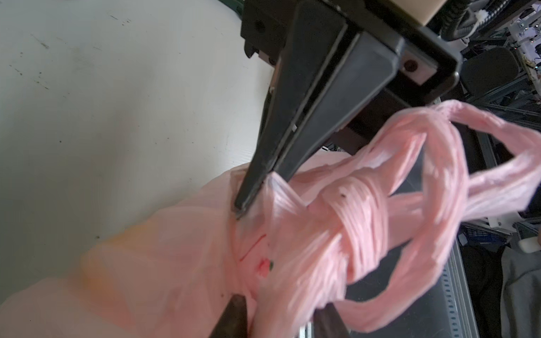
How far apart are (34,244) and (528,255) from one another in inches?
46.48

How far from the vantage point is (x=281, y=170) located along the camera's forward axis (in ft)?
0.287

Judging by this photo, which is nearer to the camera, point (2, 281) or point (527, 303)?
point (2, 281)

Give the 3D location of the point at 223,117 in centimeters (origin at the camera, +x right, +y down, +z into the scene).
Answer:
(-7.7, -8.0, 39.8)

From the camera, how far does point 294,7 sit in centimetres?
10.0

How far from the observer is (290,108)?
87 millimetres

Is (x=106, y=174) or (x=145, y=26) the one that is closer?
(x=106, y=174)

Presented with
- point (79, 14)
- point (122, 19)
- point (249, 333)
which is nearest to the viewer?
point (249, 333)

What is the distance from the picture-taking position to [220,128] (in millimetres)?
388

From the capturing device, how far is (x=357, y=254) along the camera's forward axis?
7.6 centimetres

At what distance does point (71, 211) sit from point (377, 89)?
0.322 meters

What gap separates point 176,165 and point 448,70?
31.7 cm

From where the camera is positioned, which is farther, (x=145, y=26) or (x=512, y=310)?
(x=512, y=310)

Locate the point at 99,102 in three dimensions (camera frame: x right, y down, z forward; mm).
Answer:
(-219, -80, 316)

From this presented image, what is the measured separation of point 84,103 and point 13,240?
0.518 ft

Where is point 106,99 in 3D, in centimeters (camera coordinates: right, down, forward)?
(-21.3, -8.4, 32.0)

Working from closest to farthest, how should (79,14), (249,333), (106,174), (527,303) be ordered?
(249,333) → (106,174) → (79,14) → (527,303)

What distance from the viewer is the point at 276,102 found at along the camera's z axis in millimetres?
88

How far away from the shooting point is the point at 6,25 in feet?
0.967

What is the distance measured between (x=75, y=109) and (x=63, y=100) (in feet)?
0.048

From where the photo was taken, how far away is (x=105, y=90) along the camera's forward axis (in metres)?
0.324

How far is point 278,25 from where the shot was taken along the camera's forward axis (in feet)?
0.377

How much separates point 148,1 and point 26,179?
12.02 inches
